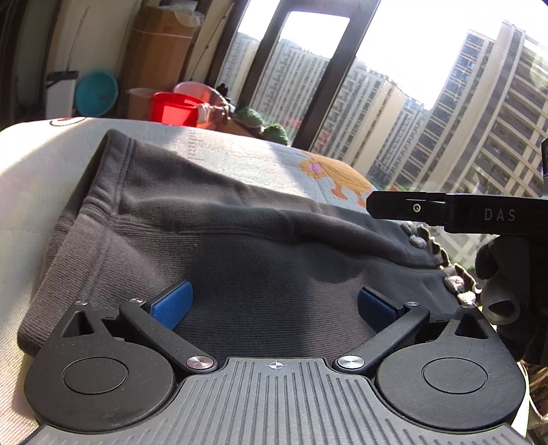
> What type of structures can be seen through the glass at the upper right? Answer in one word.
Buildings
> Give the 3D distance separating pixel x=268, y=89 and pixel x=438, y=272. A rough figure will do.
About 1626 millimetres, straight-line.
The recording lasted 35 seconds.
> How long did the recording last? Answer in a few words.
35 seconds
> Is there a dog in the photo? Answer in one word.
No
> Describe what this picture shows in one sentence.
A black gripper reaches over a dark grey piece of fabric lying on a light table beside a window, with tall buildings outside.
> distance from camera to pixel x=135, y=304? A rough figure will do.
About 89 millimetres.
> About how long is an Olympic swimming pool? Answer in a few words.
50 metres
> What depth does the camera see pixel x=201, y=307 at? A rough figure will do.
Approximately 144 millimetres.
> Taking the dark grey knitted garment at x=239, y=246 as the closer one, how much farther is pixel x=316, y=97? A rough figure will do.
1007 millimetres behind.
